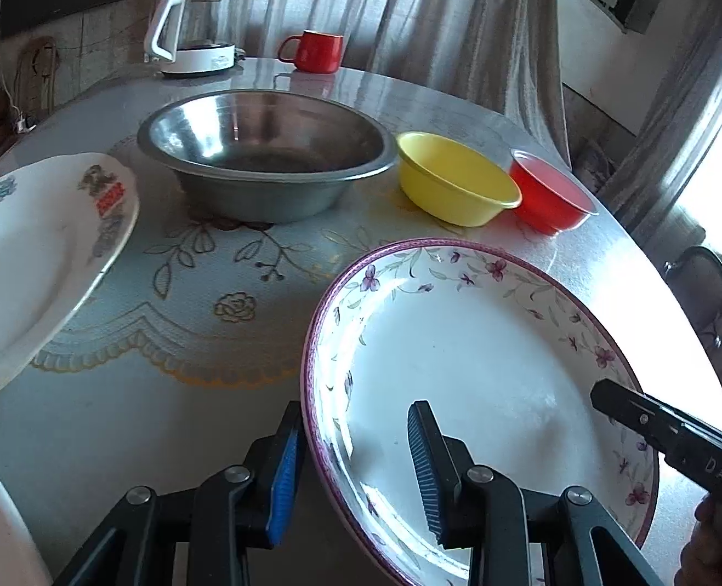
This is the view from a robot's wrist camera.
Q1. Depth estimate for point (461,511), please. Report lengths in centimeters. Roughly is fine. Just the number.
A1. 6

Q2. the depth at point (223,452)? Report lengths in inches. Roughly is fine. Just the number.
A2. 4

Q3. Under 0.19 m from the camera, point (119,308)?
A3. Yes.

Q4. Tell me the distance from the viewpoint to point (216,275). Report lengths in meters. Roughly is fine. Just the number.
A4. 0.16

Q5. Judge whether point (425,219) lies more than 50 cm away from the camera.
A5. No.

